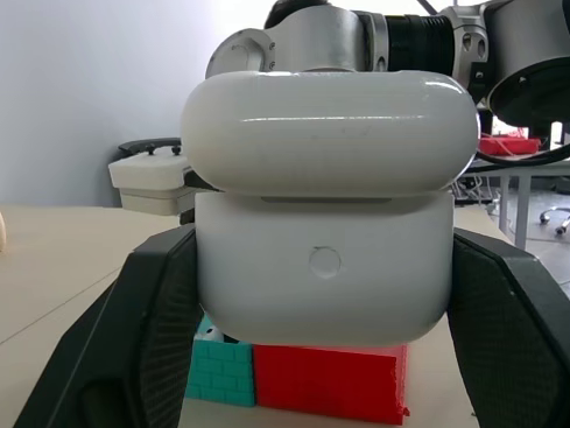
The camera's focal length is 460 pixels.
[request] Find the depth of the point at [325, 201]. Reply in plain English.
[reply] The point at [325, 201] has a depth from the camera of 0.08 metres.
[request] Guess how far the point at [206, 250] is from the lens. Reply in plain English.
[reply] The point at [206, 250] is at a depth of 0.09 metres.
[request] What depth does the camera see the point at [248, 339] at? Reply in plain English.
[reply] Relative to the camera, the point at [248, 339] sits at a depth of 0.09 metres.
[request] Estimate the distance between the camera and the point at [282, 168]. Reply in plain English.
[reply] Seen from the camera, the point at [282, 168] lies at a depth of 0.08 metres.
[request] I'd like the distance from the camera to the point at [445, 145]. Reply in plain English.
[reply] The point at [445, 145] has a depth from the camera of 0.07 metres.
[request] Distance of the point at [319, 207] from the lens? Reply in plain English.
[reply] Along the camera's viewing axis, the point at [319, 207] is 0.08 metres out.
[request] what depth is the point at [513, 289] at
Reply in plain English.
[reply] From where the picture was taken, the point at [513, 289] is about 0.07 metres away.
